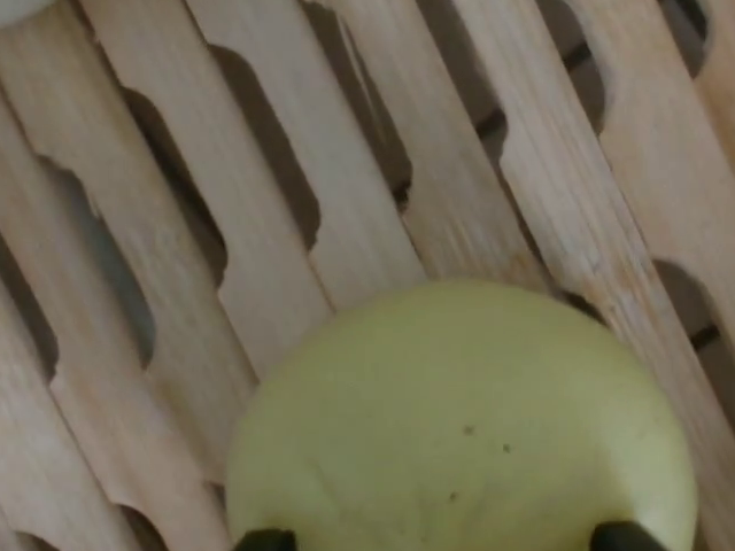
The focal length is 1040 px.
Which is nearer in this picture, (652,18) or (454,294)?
(454,294)

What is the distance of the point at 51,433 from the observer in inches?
6.38

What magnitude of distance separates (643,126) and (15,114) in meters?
0.096

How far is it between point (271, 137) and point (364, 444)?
61mm

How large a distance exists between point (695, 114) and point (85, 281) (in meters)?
0.096

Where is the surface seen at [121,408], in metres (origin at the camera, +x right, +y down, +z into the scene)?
(-0.038, 0.021, 0.163)

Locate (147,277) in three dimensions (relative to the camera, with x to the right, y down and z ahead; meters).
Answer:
(-0.034, 0.000, 0.162)

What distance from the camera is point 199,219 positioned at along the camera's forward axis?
0.162 meters

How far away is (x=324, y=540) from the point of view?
117 millimetres

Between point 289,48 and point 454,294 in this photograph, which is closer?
point 454,294

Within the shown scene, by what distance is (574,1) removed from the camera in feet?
0.517

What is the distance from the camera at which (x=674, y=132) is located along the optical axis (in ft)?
0.513

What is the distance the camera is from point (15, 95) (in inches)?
6.41

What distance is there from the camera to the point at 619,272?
157 mm

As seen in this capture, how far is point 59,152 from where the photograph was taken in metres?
0.163

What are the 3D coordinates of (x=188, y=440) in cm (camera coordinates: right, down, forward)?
(-2.8, 2.6, 16.2)

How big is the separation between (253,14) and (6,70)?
1.52 inches

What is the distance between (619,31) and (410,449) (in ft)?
0.252

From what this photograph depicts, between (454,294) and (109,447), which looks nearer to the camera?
(454,294)

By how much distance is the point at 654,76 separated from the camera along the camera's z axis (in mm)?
157

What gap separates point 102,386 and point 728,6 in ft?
0.363
